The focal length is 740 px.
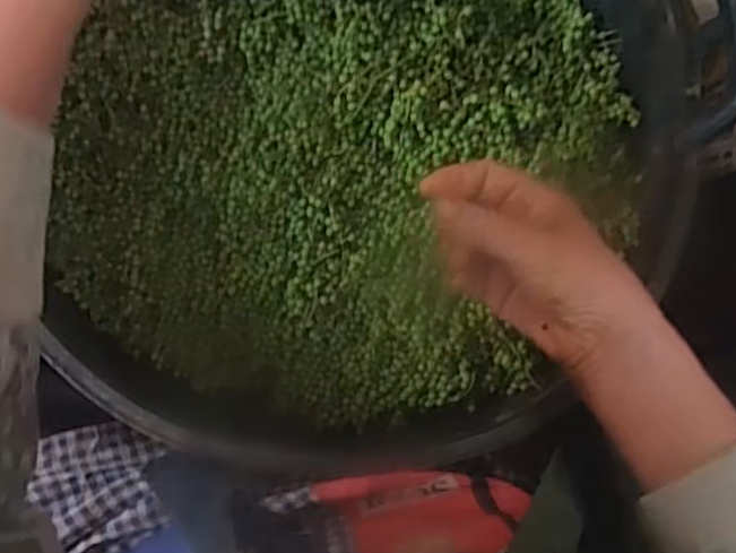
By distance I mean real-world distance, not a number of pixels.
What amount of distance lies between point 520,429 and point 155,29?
35.3 centimetres

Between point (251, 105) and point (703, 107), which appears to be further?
point (251, 105)

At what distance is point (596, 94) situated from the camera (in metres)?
0.524

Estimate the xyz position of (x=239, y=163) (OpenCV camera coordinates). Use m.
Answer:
(-0.086, -0.074, 0.493)

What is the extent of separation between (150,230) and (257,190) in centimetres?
7.4

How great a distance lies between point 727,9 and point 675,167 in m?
0.093

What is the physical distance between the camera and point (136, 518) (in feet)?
1.282

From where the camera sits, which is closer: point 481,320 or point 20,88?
point 20,88

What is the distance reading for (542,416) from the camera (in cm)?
42.2

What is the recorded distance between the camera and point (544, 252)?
34.7 centimetres

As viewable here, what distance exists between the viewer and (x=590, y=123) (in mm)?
518

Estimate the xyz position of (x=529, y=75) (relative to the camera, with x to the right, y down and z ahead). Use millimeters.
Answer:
(114, -141, 538)

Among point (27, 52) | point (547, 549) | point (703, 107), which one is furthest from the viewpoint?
point (703, 107)

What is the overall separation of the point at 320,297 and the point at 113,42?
0.220 meters

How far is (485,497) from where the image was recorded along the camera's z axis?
39.6cm

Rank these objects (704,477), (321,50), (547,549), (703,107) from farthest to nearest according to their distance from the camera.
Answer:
(321,50)
(703,107)
(547,549)
(704,477)

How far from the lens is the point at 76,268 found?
1.527 feet

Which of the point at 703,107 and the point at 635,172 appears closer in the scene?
the point at 703,107

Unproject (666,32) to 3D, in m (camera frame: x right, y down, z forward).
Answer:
(0.190, -0.154, 0.489)

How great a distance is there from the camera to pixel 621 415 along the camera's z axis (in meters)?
0.355

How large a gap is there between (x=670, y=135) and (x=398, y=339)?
0.214 m

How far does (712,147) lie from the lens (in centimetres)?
82.9

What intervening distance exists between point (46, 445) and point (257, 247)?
179mm
